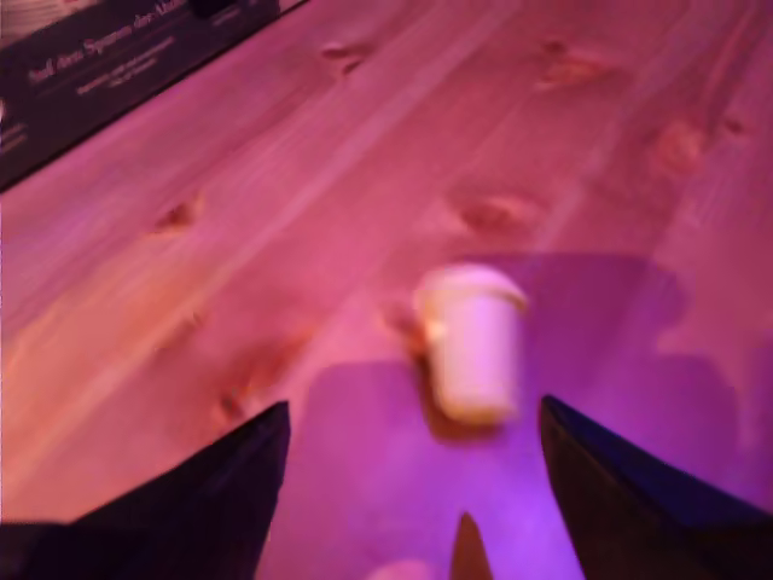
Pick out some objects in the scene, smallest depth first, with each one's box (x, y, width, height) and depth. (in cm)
white plastic cup: [415, 265, 112, 159], 17.8 cm
black box: [0, 0, 302, 192], 24.6 cm

